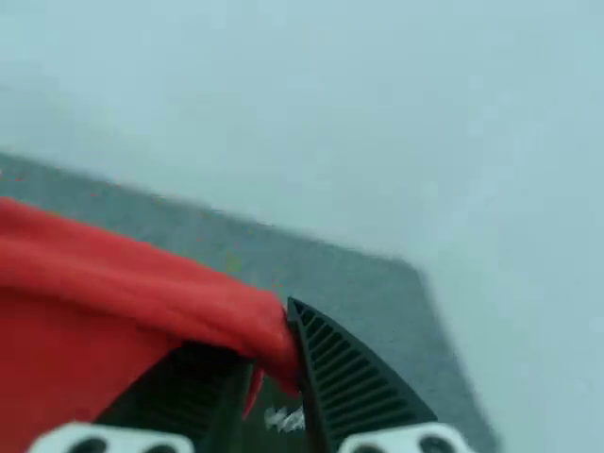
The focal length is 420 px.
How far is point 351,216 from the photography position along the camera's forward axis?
0.726m

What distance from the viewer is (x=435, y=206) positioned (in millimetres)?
749

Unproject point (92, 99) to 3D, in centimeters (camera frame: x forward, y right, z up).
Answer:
(51.2, -26.2, 15.3)

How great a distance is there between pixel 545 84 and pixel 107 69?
58.5 cm

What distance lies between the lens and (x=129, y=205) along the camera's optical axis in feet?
1.792

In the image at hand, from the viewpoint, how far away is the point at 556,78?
61.2 centimetres

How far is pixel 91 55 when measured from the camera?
0.478 m

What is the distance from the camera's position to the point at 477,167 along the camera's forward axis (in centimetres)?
70.0

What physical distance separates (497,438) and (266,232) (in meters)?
0.424

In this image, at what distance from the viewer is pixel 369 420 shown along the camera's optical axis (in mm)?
84

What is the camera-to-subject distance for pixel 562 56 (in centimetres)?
58.8

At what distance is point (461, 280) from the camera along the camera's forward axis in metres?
0.734

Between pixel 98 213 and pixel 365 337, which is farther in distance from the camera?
pixel 365 337

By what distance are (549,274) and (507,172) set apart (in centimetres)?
17.7

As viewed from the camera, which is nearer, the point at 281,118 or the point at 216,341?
the point at 216,341

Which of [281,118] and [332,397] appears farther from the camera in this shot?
[281,118]

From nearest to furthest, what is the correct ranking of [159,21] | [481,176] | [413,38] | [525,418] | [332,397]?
1. [332,397]
2. [159,21]
3. [413,38]
4. [525,418]
5. [481,176]

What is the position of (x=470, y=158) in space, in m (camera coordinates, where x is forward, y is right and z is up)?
(0.684, 0.255, 0.111)

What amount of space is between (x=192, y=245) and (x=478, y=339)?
473 millimetres

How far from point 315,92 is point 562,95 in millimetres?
372

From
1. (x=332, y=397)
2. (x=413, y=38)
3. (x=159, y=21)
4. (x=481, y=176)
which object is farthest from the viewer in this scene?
(x=481, y=176)

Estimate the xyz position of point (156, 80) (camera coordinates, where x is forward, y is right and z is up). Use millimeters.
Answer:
(511, -186, 175)

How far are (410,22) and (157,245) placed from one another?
16.13 inches
